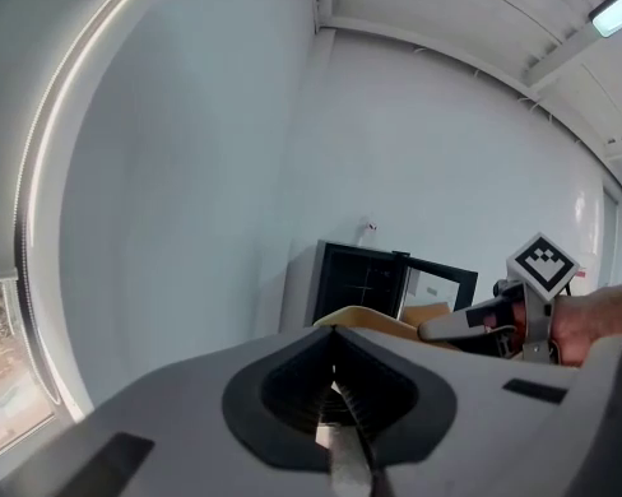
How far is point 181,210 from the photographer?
410 millimetres

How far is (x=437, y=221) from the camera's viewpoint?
1126 millimetres

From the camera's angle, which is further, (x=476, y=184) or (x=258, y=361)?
(x=476, y=184)

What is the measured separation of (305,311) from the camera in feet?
3.996

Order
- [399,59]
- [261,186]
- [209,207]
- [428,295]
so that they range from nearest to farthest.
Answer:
[209,207], [428,295], [261,186], [399,59]

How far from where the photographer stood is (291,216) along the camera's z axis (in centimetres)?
112.7

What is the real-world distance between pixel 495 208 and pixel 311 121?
1.524 metres

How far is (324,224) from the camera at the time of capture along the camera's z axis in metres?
1.180

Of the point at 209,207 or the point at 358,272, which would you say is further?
the point at 358,272

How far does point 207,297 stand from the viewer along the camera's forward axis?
586 millimetres

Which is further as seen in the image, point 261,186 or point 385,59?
point 385,59

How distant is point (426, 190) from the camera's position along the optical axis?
1.118 metres

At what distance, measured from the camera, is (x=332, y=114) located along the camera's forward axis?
1.122 meters

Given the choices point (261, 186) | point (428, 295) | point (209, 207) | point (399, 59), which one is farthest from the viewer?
point (399, 59)

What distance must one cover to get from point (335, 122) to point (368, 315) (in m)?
1.291

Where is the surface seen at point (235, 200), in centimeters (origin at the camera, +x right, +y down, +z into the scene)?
(-27.9, -17.1, 67.1)

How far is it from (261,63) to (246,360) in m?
0.888

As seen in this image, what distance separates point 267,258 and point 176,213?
75.8 cm

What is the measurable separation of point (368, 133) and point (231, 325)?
1369 millimetres

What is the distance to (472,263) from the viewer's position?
3.708ft

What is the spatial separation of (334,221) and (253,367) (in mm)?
1141

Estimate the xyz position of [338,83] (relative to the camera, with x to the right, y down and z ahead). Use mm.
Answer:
(178, -1194, 1102)

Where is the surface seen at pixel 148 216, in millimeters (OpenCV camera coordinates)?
(-317, -57, 315)
